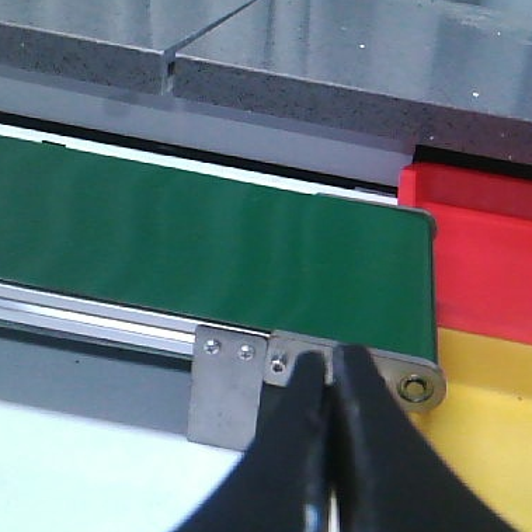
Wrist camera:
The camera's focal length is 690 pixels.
Q: Where does the long matte green belt sit laterally compared with the fingertips, in cm? Number only. Use signs: + is right.
A: -16.1
Q: How much does the wrist need to advance for the fingertips to be even with the long matte green belt, in cm? Number only.
A: 24.7
